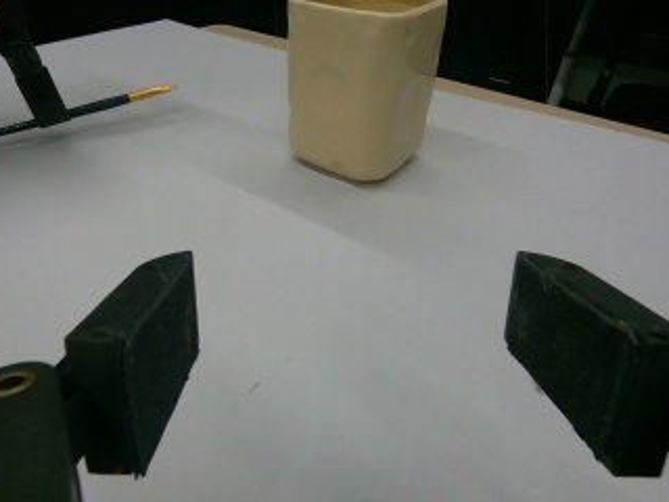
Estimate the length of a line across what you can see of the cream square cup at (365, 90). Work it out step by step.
Physical span ~ 9.6 cm
Edges: (289, 90), (431, 90)
Span in pixels = 431 - 289 = 142 px
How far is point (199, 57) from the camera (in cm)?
53.4
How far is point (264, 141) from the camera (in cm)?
37.0
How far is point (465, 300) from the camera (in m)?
0.234
